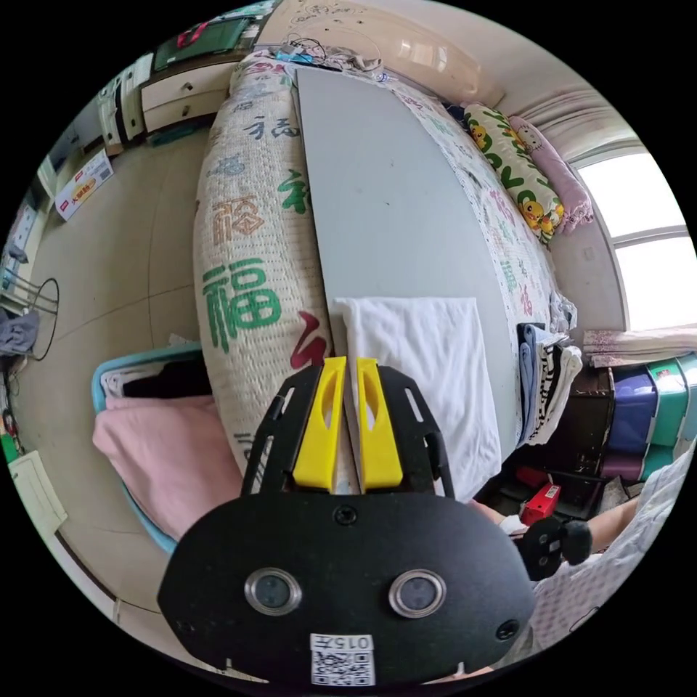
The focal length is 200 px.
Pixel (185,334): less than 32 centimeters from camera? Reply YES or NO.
NO
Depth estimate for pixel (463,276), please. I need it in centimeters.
That's 48.3 centimeters.
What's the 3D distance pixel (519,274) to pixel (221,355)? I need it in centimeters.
Roughly 116.7 centimeters.
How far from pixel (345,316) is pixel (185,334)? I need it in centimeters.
Best guess: 85.0 centimeters.
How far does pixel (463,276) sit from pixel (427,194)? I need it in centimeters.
Best guess: 27.2 centimeters.
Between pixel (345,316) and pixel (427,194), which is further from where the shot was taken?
pixel (427,194)
